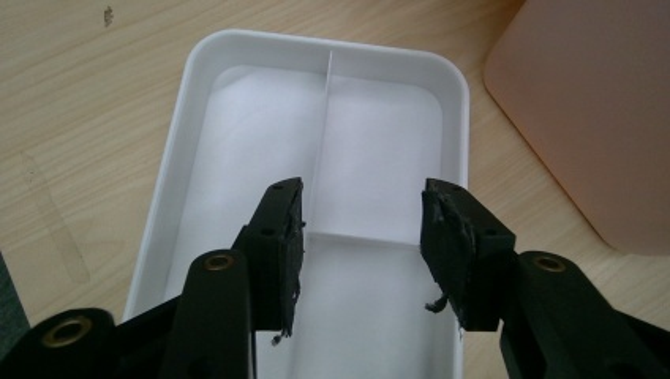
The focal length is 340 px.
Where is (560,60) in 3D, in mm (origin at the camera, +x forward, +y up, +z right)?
(161, 61, 107)

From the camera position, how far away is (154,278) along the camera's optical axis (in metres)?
0.173

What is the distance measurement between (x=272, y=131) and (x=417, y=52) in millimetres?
98

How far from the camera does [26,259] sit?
0.621 feet

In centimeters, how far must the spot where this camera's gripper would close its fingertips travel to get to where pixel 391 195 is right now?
9.3

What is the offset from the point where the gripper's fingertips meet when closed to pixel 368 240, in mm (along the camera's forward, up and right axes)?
(77, -21, 9)

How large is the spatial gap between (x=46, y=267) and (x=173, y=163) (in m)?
0.094

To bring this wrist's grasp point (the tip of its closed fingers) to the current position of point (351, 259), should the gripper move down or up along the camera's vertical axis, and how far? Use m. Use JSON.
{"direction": "down", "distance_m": 0.032}

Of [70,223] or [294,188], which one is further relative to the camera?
[70,223]

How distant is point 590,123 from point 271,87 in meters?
0.175

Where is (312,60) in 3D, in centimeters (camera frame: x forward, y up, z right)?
(21.4, 8.1, -1.4)

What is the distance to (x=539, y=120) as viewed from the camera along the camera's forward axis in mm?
192

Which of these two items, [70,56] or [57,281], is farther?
[70,56]

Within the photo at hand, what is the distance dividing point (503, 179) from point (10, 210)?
29.0cm

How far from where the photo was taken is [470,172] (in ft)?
0.685

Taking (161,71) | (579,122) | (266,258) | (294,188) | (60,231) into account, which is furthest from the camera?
(161,71)

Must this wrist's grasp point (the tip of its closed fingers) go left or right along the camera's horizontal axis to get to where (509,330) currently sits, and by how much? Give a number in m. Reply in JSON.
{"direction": "right", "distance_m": 0.027}

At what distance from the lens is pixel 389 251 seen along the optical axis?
0.640 ft

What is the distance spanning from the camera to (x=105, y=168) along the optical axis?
0.203 meters

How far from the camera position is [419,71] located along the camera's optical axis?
21.2 cm

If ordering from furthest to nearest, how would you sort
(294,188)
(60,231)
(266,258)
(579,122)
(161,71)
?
1. (161,71)
2. (60,231)
3. (579,122)
4. (294,188)
5. (266,258)

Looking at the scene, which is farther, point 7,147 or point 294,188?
point 7,147

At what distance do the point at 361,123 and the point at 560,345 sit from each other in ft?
0.575

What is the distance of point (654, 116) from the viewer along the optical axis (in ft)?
0.444

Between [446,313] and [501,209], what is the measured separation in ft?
0.237

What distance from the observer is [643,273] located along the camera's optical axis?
0.648ft

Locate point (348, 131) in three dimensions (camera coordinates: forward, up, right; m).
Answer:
(0.212, 0.036, 0.008)
